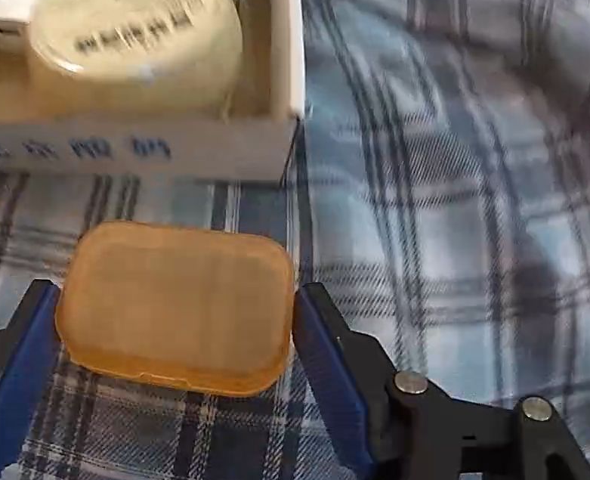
Q1. Find the distance between point [300, 177] and the camera.
A) 157 millimeters
B) 332 millimeters
A1. A

Q2. Measure the straight-line distance from the orange case seen at [174, 306] to point [333, 264].
A) 55 millimeters
B) 105 millimeters
C) 29 millimeters
A2. A

Q3. What's the depth to point [57, 274]?
A) 231 millimeters
B) 134 millimeters
A3. B

Q4. Would you say point [333, 264] sits under 300 millimeters away from the camera?
A) No
B) Yes
A4. B

Q5. What's the depth of point [503, 379] in this frame?
A) 50 millimeters
B) 84 millimeters
C) 30 millimeters
D) 140 millimeters
A5. D

Q6. Please determine how far apart point [415, 459] and point [503, 379] are.
A) 149 millimeters
B) 88 millimeters
C) 252 millimeters
D) 426 millimeters
A6. B

